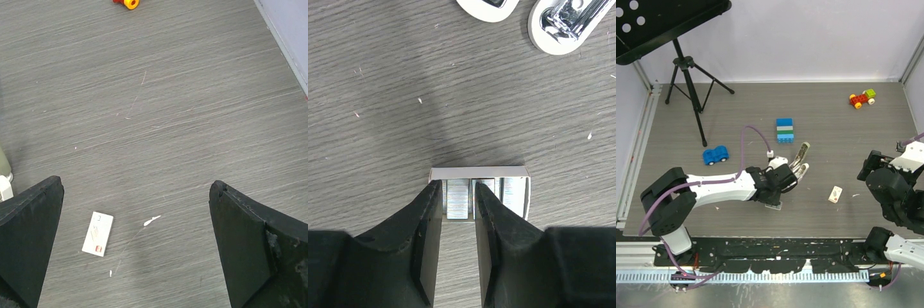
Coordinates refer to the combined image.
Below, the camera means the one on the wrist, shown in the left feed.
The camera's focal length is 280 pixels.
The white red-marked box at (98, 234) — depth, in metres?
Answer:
Depth: 0.375 metres.
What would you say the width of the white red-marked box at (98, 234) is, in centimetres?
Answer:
Just about 3.0 centimetres.
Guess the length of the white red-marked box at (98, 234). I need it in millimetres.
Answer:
My estimate is 54 millimetres.
